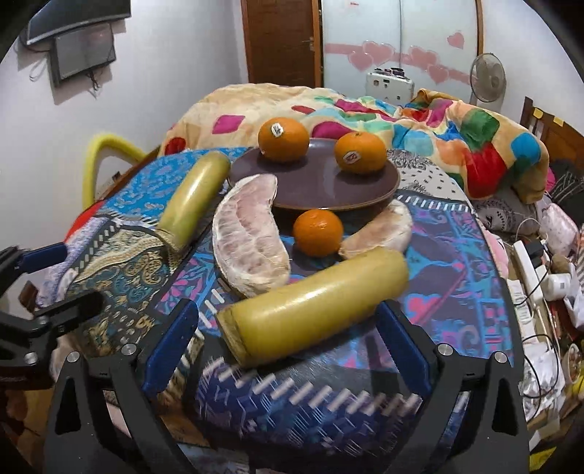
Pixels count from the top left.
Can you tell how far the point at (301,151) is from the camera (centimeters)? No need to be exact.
26 centimeters.
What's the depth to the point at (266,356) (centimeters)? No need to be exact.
10 centimeters.
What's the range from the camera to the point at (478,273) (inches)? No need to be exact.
6 inches.
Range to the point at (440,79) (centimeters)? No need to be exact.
122 centimeters.
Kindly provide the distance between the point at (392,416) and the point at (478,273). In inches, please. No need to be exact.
6 inches.
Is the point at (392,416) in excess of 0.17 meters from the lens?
No.
